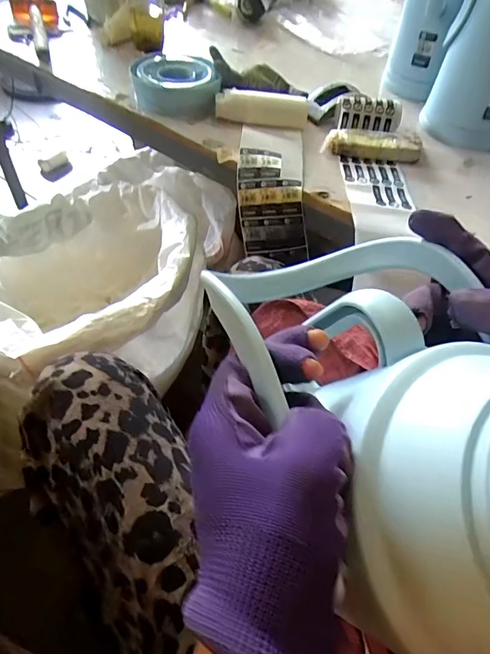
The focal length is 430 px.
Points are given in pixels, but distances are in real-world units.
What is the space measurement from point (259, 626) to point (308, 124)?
76.2 centimetres

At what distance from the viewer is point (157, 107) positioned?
73.6 cm

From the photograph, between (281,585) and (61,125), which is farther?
(61,125)

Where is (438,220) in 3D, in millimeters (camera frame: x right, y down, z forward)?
(124, -68, 275)

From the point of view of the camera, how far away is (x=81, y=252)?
799mm

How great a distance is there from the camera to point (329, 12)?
3.630 feet

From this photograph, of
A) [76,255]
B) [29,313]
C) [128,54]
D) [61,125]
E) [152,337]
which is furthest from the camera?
[61,125]

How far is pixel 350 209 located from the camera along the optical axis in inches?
23.27

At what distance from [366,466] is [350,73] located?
3.538 feet

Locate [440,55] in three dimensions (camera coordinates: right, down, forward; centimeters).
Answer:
(34.7, -48.3, 76.4)

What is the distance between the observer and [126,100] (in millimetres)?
745

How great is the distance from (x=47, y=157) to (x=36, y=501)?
5.195 ft

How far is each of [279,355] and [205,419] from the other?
46 millimetres

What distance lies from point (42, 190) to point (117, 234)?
3.380 ft

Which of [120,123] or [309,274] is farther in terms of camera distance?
[120,123]

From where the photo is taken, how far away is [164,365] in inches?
24.66

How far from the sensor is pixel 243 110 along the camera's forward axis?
27.89 inches

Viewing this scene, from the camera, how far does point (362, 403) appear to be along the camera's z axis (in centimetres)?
20.9

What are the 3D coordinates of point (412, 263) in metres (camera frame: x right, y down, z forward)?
(0.118, -0.045, 0.303)

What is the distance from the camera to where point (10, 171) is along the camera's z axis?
1181 millimetres

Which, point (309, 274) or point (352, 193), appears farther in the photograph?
point (352, 193)

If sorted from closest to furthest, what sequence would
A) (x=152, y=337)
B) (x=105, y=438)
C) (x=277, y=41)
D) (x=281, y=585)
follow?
(x=281, y=585)
(x=105, y=438)
(x=152, y=337)
(x=277, y=41)

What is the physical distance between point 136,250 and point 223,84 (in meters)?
0.33
